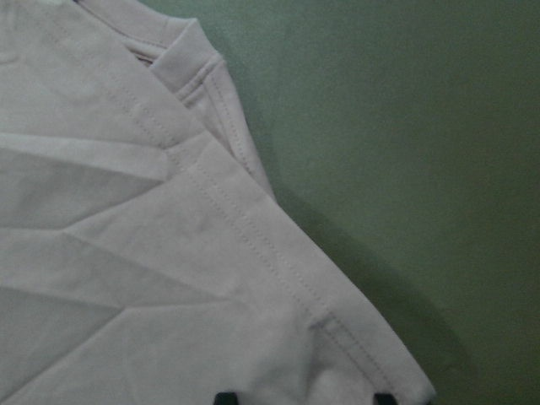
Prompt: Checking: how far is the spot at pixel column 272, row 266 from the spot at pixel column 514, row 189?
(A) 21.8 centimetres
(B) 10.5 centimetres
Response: (B)

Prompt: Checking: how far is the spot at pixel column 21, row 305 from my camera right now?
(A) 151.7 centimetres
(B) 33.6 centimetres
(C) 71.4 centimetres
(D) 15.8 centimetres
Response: (D)

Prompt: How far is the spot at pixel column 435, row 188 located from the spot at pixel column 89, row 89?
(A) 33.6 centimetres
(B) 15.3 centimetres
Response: (B)

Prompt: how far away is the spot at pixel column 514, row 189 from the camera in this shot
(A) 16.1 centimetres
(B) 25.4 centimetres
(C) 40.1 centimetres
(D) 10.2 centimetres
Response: (A)

